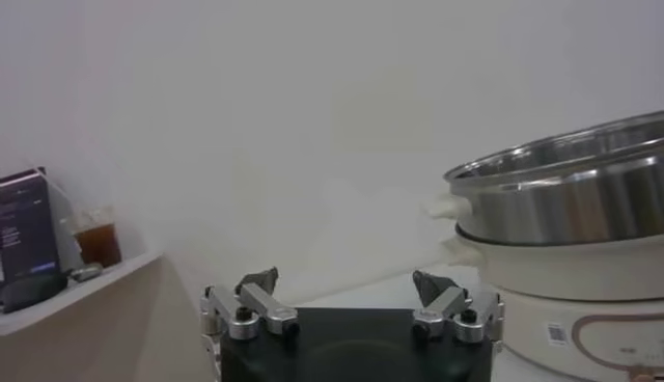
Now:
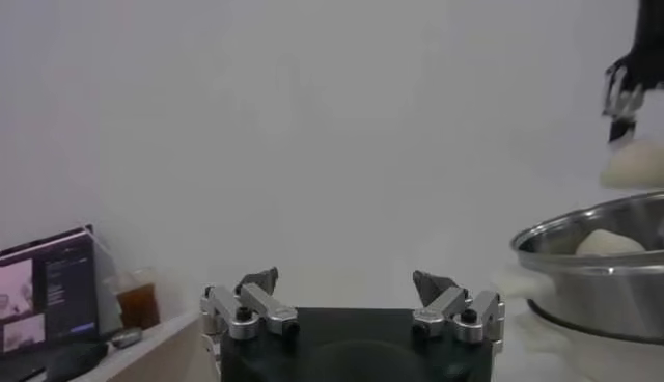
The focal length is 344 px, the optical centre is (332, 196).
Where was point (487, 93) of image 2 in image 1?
[444, 36]
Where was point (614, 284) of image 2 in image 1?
[521, 199]
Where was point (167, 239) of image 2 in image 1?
[125, 180]
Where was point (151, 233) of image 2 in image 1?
[108, 174]
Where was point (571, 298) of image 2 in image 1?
[486, 215]
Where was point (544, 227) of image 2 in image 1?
[477, 164]
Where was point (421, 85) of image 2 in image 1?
[380, 25]
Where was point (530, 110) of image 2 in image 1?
[485, 54]
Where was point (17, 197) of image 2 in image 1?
out of view
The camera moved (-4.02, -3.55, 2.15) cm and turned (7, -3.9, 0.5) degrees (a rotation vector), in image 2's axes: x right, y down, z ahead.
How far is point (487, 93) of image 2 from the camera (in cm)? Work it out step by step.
Match in image 1: (444, 36)
Lens distortion: small
Without the rotation = (444, 36) rotated by (-7, 3.9, -0.5) degrees = (463, 80)
Shift in x = 463 - 487 = -24 px
Pixels from centre = 463 - 332 = 131 px
Depth = (focal length * move right - pixels from centre * move ahead) / shift = (344 * (-4.02) - 131 * 2.15) / (-24) = (-1382.88 - 281.65) / (-24) = -1664.53 / (-24) = 69.4 cm
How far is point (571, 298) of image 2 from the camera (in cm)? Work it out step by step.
Match in image 1: (486, 215)
Lens distortion: small
Without the rotation = (486, 215) rotated by (-7, 3.9, -0.5) degrees = (518, 258)
Shift in x = 518 - 571 = -53 px
Pixels from centre = 518 - 332 = 186 px
Depth = (focal length * move right - pixels from centre * move ahead) / shift = (344 * (-4.02) - 186 * 2.15) / (-53) = (-1382.88 - 399.9) / (-53) = -1782.78 / (-53) = 33.6 cm
